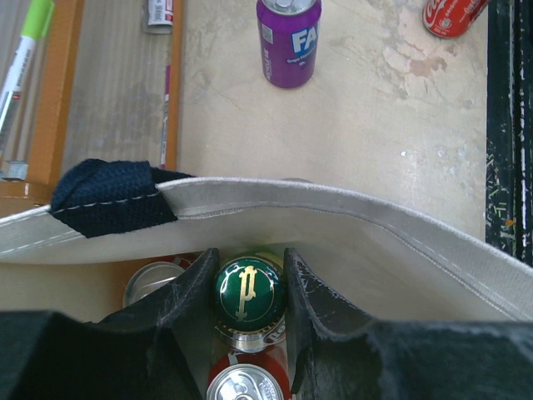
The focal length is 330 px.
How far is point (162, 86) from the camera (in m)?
0.413
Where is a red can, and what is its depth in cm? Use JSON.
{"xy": [448, 18], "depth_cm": 39.0}
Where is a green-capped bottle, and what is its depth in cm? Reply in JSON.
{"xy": [254, 307], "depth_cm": 8.3}
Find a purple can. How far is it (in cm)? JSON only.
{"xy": [287, 22], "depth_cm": 30.6}
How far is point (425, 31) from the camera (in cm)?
42.8
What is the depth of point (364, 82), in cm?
41.0
